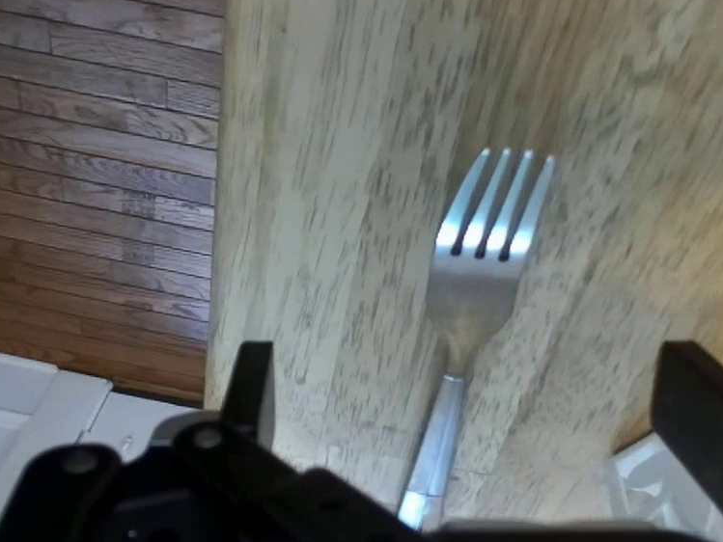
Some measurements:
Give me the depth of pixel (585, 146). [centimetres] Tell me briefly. Around 18.7 centimetres.
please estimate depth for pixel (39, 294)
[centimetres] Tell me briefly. Close to 157.4 centimetres.
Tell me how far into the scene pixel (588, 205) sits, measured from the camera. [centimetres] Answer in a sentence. I'd say 19.7 centimetres.
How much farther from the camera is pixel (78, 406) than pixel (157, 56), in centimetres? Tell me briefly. 47.5 centimetres behind.
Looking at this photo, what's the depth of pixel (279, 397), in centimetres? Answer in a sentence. It's roughly 25.6 centimetres from the lens.
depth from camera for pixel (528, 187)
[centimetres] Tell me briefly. About 19.5 centimetres from the camera.
